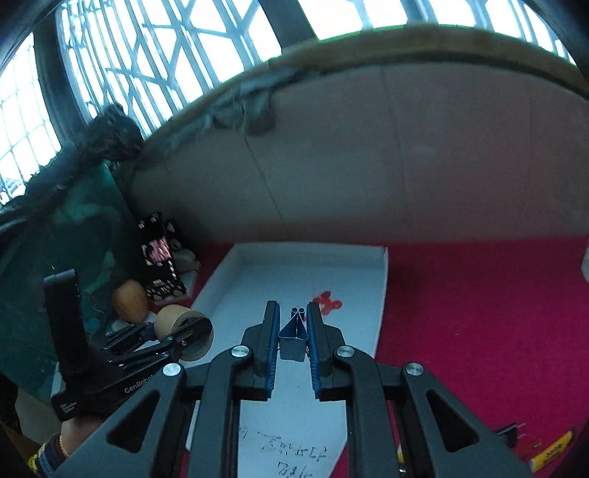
What is the depth value of pixel column 306, row 140? Roughly is fine. Tell me briefly.
=> Depth: 26 centimeters.
Find the distance between pixel column 323, row 283 and the camera. Roughly is fine. Tell me briefly.
=> 31 centimeters from the camera.
is pixel column 232, row 114 closer than 10 centimeters to the camera
Answer yes or no.
=> no
How far does pixel column 122, row 299 lie from the point of view of this shot? Roughly is fine. Answer in a sentence.
=> It's 33 centimeters away.
Pixel column 360, row 274 is how far from the camera? Roughly is fine. Tell me briefly.
=> 29 centimeters, roughly.
